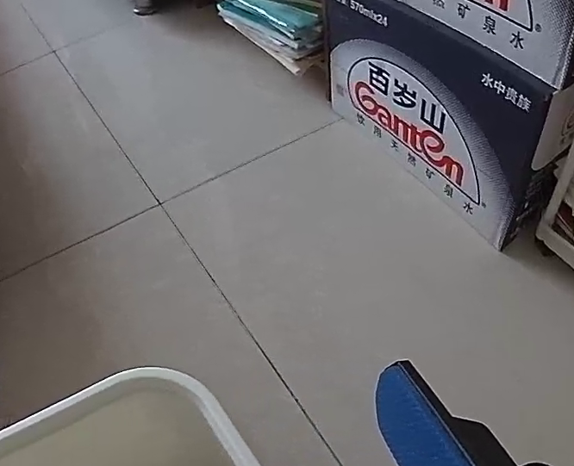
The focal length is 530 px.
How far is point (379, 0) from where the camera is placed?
2.045 ft

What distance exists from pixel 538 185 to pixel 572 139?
7.2 centimetres

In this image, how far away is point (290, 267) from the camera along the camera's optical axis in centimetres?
65.7

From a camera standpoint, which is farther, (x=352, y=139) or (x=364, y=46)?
(x=352, y=139)

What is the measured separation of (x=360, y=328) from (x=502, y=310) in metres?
0.180

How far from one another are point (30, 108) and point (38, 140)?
0.118 meters

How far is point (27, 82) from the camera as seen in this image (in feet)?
3.232

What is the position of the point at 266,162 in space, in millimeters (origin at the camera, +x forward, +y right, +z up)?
(783, -29, 104)

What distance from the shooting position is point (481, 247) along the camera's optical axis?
669 mm

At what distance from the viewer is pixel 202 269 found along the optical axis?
0.656 meters

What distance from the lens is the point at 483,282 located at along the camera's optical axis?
0.633 metres

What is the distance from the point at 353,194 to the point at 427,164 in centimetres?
11.2

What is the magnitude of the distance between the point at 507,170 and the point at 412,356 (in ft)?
0.776

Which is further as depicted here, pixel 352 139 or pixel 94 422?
pixel 352 139

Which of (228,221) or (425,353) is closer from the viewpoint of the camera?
(425,353)

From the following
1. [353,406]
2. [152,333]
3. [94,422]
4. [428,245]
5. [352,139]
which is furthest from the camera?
[352,139]

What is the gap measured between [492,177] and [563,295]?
178 millimetres

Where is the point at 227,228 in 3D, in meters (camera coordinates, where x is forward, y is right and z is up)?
(0.699, -0.079, 0.006)

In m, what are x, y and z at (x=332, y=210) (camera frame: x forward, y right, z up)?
(0.715, 0.061, 0.030)

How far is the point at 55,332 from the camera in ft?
1.946

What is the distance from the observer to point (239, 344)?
0.587 metres

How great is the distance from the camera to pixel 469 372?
21.92 inches

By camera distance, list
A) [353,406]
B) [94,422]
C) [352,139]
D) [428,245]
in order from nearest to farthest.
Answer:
1. [94,422]
2. [353,406]
3. [428,245]
4. [352,139]
